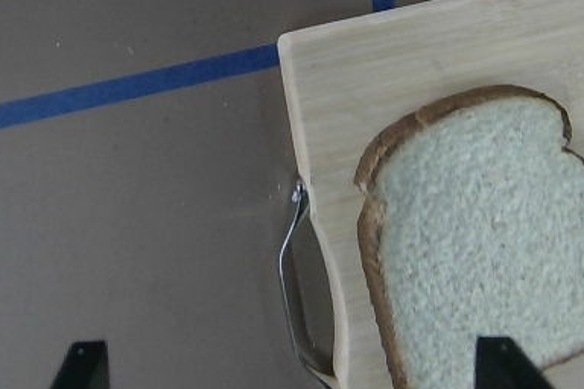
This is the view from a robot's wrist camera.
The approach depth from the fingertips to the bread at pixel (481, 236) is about 14 cm.
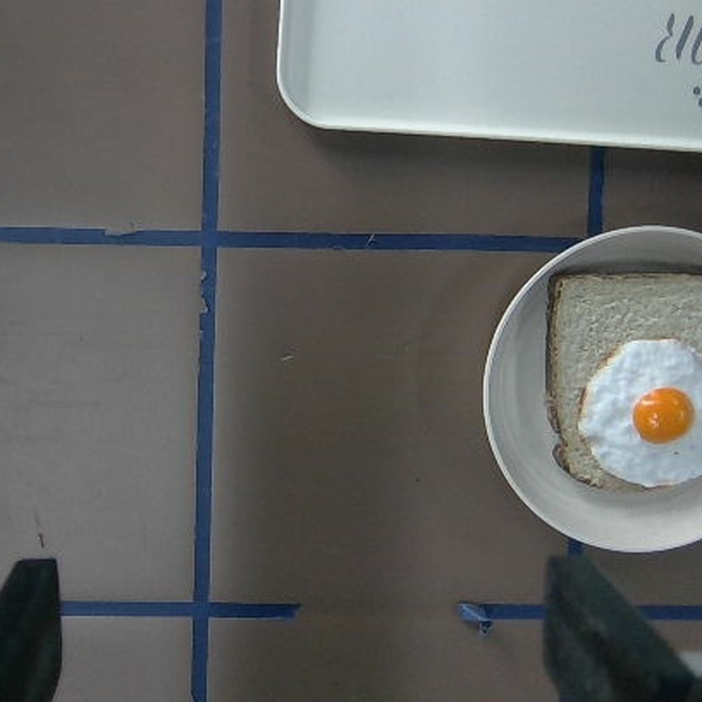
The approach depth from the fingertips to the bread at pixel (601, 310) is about 32 cm.
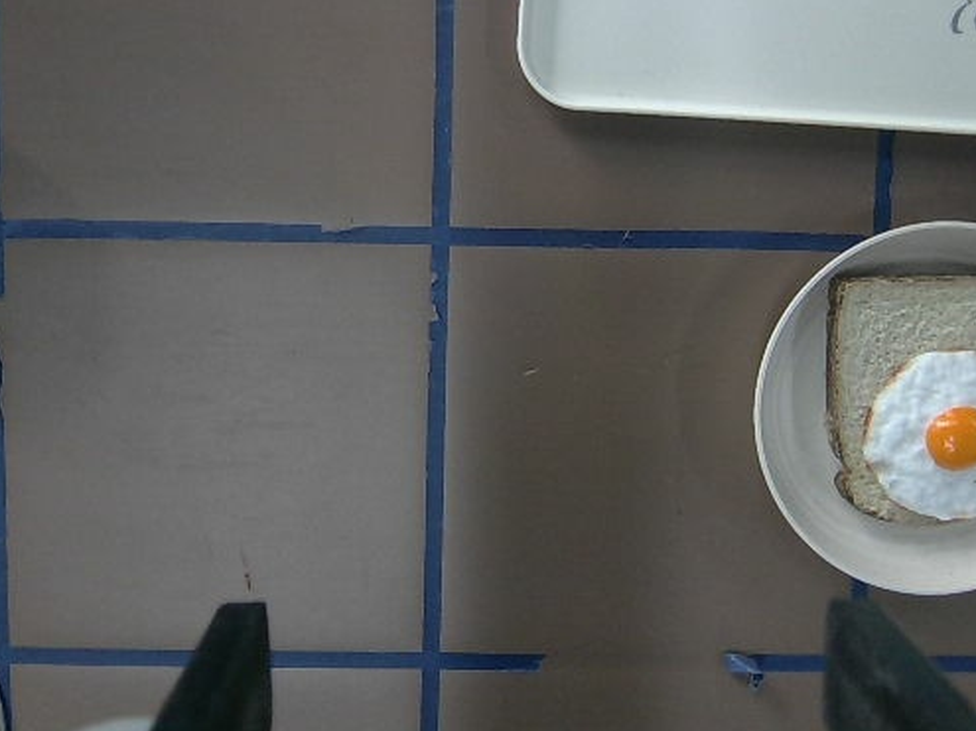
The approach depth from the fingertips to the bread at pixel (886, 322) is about 32 cm.
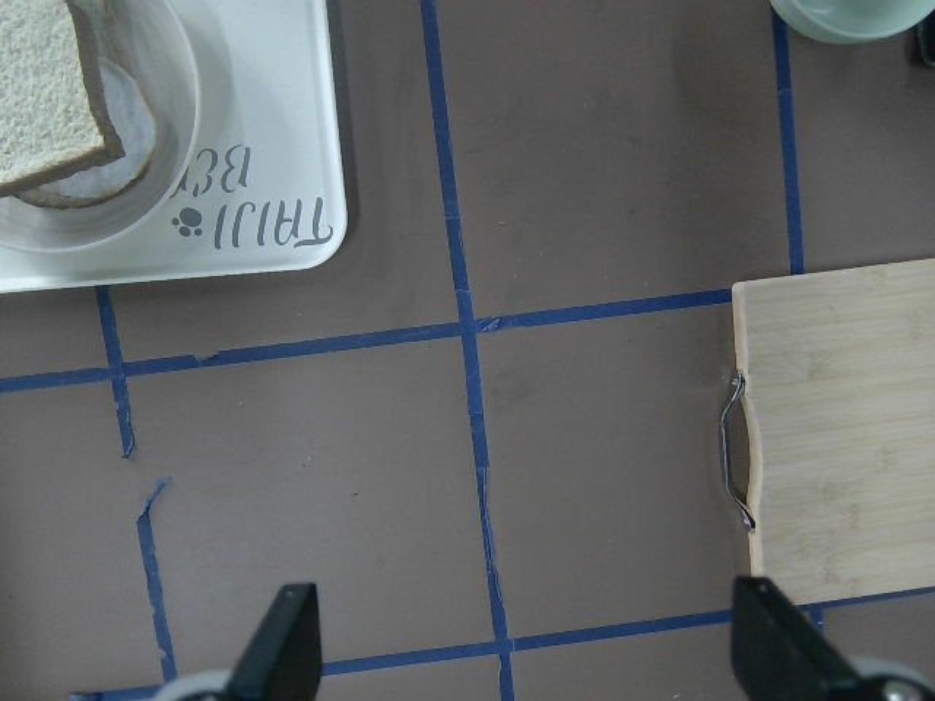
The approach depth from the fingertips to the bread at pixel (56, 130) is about 25 cm.
